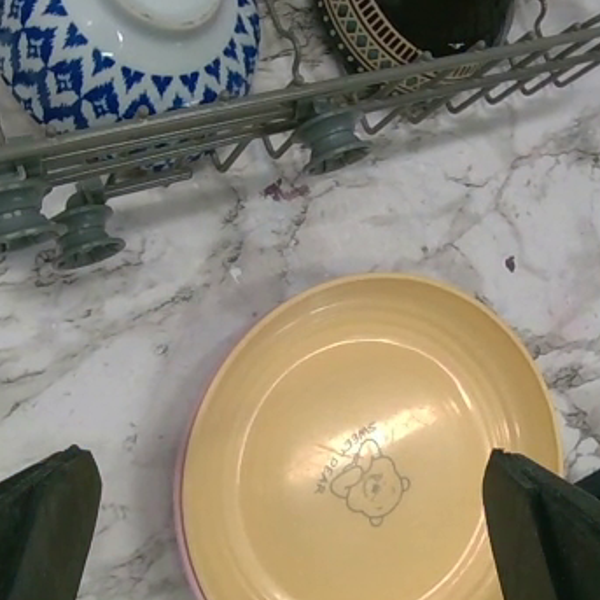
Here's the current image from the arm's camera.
The off-center distance of the dark bowl @ (394,7) from the gripper centerline is 0.041 metres right.
For the fingertips to be even with the dark bowl @ (394,7), the arm must advance 0.256 metres.
Laterally, the tan plate @ (347,427) lies away from the gripper tips by 0.020 metres right.
Seen from the camera, the tan plate @ (347,427) lies at a depth of 0.339 metres.
